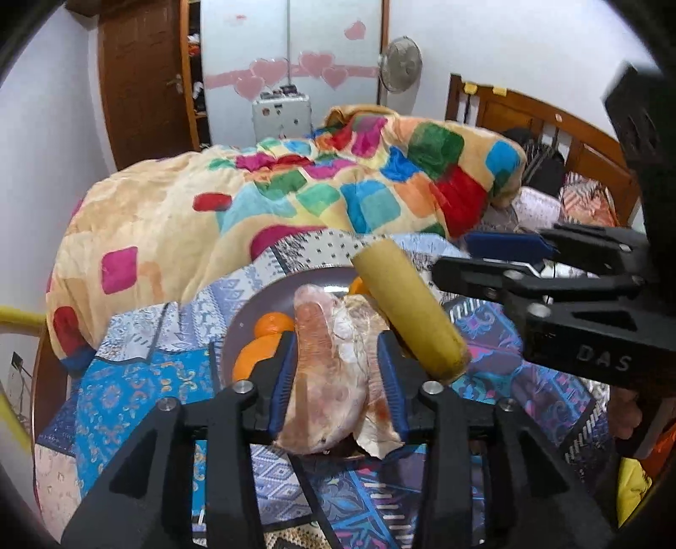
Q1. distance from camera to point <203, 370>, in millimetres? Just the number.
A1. 203

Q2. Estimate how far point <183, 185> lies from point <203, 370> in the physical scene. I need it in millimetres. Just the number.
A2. 523

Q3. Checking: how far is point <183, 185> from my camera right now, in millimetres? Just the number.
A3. 536

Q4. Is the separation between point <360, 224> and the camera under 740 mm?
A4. yep

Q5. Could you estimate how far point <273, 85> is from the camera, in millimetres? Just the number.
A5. 1455

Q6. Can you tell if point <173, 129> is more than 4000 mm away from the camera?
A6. nope

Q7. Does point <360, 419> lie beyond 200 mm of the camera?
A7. nope

